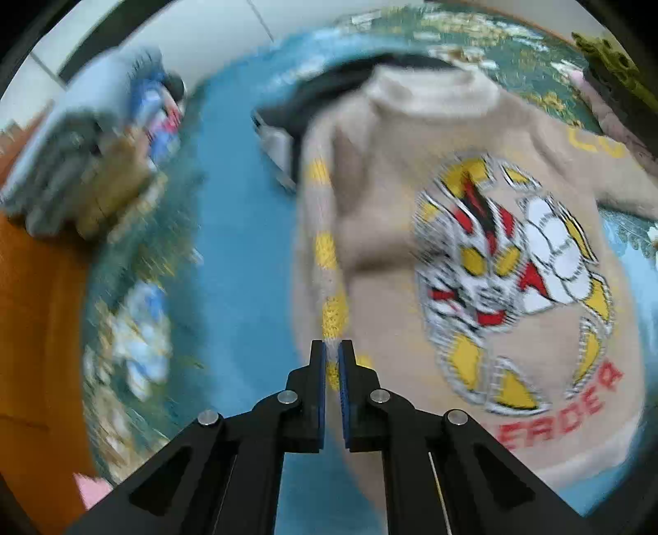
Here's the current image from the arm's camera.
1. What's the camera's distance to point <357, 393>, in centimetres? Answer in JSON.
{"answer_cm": 8.3}
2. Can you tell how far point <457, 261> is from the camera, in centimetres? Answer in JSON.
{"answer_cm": 18.9}
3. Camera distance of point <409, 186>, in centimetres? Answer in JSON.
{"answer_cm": 21.1}
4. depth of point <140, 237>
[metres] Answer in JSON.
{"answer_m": 0.405}
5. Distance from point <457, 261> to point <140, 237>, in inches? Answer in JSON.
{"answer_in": 21.3}
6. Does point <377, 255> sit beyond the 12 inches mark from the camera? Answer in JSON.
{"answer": false}
